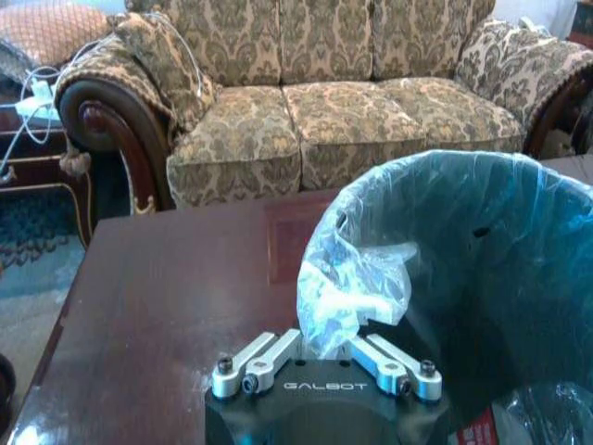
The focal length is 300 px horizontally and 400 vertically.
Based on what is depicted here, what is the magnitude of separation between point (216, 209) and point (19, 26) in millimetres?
1170

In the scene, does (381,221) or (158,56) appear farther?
(158,56)

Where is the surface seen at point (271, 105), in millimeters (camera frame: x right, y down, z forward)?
(-138, -418, 1406)

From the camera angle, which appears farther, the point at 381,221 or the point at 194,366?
the point at 194,366

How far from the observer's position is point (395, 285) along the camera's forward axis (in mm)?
201

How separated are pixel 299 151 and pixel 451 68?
117.0cm

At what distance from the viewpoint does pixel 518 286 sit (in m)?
0.27

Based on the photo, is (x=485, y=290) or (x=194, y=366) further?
(x=194, y=366)

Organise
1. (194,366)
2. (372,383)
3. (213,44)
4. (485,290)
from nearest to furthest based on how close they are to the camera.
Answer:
(372,383), (485,290), (194,366), (213,44)

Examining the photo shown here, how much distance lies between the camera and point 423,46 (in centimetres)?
170.5

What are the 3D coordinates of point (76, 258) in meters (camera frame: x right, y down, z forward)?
(-1.042, 0.118, 1.384)

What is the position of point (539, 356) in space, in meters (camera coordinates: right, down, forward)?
(0.209, 0.087, 0.260)

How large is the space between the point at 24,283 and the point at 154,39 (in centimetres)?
98.5

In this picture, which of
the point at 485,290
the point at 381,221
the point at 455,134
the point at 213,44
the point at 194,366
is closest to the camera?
the point at 381,221

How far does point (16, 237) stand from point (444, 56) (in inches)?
91.93

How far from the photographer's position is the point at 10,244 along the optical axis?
1.39 metres

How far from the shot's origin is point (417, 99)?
152.1cm

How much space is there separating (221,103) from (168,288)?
36.25 inches

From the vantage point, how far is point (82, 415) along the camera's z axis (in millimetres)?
449

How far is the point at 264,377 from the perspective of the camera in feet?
0.47

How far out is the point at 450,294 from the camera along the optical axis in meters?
0.31

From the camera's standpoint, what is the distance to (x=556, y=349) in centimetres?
25.0

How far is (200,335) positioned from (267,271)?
173 mm
